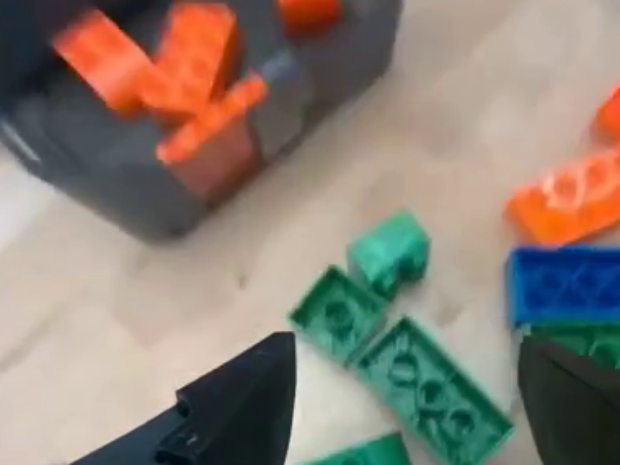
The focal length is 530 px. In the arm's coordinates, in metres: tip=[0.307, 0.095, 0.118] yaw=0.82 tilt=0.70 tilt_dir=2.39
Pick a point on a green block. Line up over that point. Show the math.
Green block: at (389, 255)
Spot straight below the gripper: (382, 424)
Offset right in the picture ≈ 0.002 m
Offset up in the picture ≈ 0.068 m
Picture right, in the arm's axes = (cos(yaw), sin(yaw)) = (cos(0.82), sin(0.82)) = (0.682, 0.731)
Picture up, in the arm's axes = (-sin(yaw), cos(yaw)) = (-0.731, 0.682)
Move = offset right * picture right + offset up * picture up = 0.002 * (0.682, 0.731) + 0.068 * (-0.731, 0.682) = (-0.048, 0.048) m
New position = tip + move = (0.307, 0.095) + (-0.048, 0.048) = (0.259, 0.143) m
Distance to move = sqrt((-0.048)^2 + 0.048^2) = 0.068 m
Lined up already (within 0.02 m)? 0.068 >= 0.02, so no
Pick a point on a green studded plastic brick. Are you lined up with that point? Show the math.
Green studded plastic brick: at (338, 317)
Spot straight below the gripper: (382, 424)
Offset right in the picture ≈ -0.020 m
Offset up in the picture ≈ 0.045 m
Picture right, in the arm's axes = (cos(yaw), sin(yaw)) = (cos(0.82), sin(0.82)) = (0.682, 0.731)
Picture up, in the arm's axes = (-sin(yaw), cos(yaw)) = (-0.731, 0.682)
Move = offset right * picture right + offset up * picture up = -0.020 * (0.682, 0.731) + 0.045 * (-0.731, 0.682) = (-0.047, 0.016) m
New position = tip + move = (0.307, 0.095) + (-0.047, 0.016) = (0.260, 0.111) m
Distance to move = sqrt((-0.047)^2 + 0.016^2) = 0.050 m
Lined up (within 0.02 m)? 0.050 >= 0.02, so no
